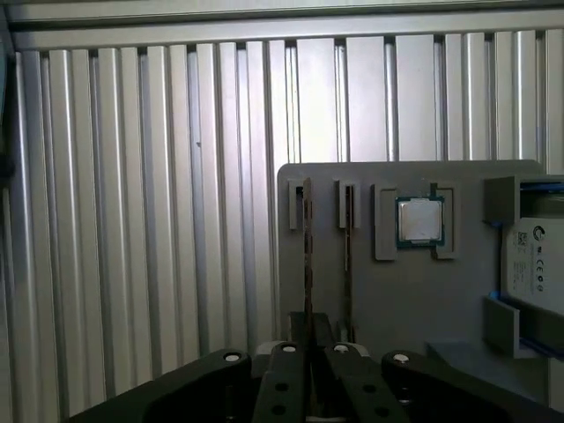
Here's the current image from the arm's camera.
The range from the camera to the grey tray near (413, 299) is 10.7 inches.
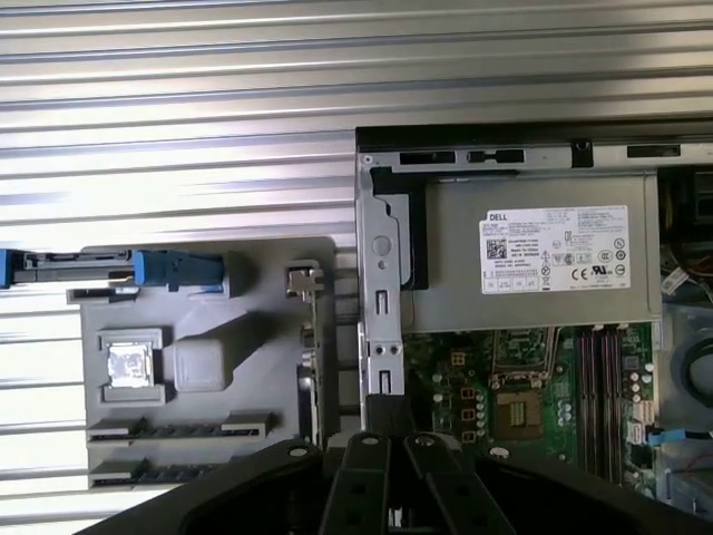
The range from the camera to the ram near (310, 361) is 12.2 inches.
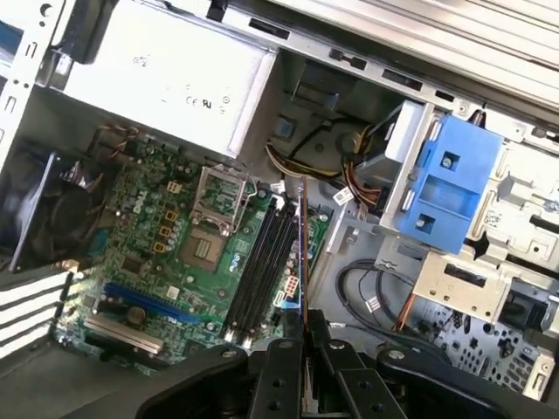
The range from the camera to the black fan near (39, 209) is 9.7 inches.
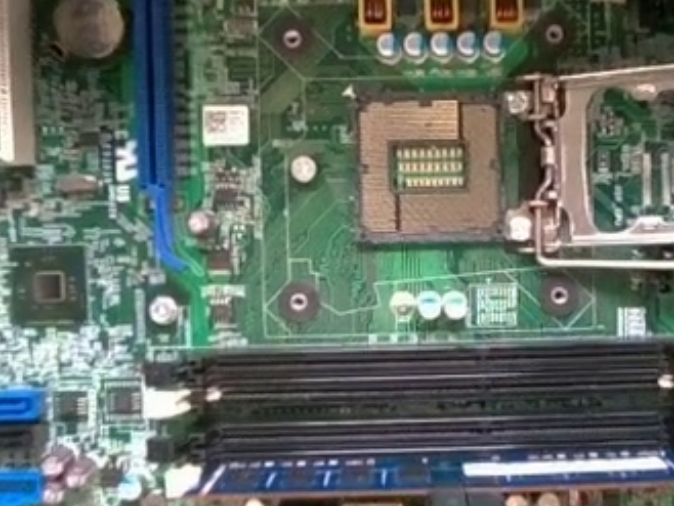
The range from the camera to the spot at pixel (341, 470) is 8.6 inches.
